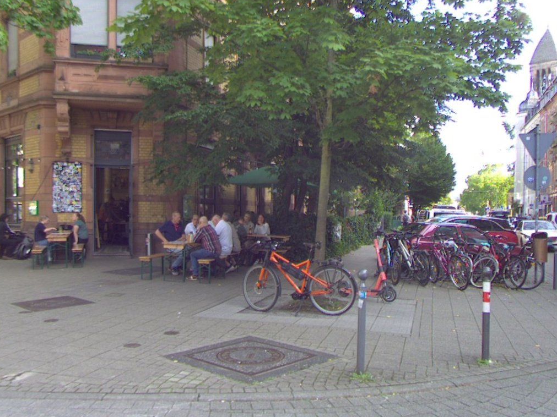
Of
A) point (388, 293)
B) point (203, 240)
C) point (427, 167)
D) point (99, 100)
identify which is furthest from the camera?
point (427, 167)

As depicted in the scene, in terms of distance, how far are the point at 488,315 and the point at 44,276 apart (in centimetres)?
874

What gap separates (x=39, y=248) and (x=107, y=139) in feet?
12.6

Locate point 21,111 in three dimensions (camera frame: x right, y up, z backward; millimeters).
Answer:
(-7797, 2806, -16122)

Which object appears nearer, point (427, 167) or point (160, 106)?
point (160, 106)

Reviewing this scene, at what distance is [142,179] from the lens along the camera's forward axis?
15.9 meters

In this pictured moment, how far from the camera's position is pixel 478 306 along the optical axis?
355 inches

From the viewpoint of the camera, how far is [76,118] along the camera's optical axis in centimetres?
1542

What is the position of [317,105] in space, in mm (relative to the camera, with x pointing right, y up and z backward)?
(568, 1510, -8403)

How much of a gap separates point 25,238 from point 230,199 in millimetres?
7446

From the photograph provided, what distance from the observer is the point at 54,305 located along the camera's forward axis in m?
8.28

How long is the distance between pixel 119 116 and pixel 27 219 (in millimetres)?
4076

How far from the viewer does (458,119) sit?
48.5 feet

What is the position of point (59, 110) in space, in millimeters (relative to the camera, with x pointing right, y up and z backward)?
(-5850, 2520, -14298)

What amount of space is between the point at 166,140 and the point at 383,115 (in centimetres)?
788

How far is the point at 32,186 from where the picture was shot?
15726 millimetres

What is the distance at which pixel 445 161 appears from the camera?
7162 cm

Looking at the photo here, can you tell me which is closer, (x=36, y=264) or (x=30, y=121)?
(x=36, y=264)

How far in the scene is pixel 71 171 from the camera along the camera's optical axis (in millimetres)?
15369

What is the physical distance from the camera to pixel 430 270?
1175 cm

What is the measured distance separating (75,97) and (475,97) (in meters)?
10.7

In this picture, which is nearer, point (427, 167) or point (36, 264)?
point (36, 264)

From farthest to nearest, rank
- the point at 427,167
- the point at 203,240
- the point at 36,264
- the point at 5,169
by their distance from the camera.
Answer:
the point at 427,167 → the point at 5,169 → the point at 36,264 → the point at 203,240
